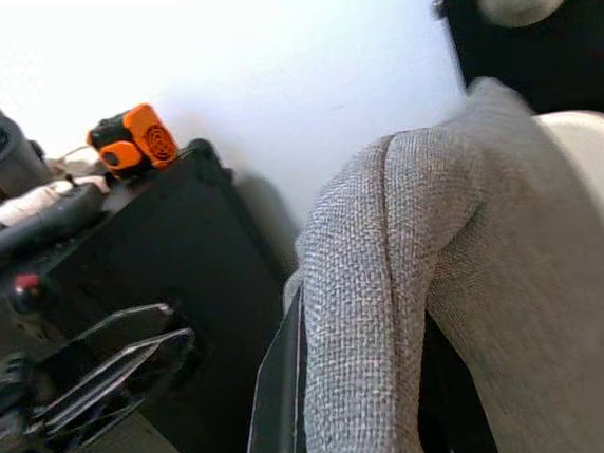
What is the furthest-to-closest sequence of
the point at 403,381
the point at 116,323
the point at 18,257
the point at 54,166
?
the point at 54,166 > the point at 18,257 > the point at 116,323 > the point at 403,381

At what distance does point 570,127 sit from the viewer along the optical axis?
1.091 ft

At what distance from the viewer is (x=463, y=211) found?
92 millimetres

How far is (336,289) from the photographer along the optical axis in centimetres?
6.9

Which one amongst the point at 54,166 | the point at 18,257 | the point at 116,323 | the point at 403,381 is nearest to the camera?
the point at 403,381

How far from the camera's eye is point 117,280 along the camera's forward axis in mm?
456

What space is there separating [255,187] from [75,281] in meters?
0.354

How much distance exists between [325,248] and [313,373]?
2.1 cm

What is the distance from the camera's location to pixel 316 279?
0.073 m

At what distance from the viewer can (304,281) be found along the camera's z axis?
3.01 inches

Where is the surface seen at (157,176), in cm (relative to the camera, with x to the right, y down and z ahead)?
(-18.4, -6.4, 55.4)

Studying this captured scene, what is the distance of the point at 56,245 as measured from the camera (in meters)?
0.452

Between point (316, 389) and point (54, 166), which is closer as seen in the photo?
point (316, 389)

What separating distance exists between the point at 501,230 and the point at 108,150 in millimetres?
579

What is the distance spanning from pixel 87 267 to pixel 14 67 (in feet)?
1.815

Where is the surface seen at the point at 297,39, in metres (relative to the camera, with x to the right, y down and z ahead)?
(-0.006, -0.231, 0.529)

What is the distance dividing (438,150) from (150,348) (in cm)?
14.8

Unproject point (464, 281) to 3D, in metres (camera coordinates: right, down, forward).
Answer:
(0.037, 0.012, 0.096)

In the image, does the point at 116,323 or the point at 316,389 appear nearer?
the point at 316,389

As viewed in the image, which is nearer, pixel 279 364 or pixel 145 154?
pixel 279 364

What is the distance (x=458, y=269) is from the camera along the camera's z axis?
0.096 m

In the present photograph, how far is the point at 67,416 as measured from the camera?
0.569 ft
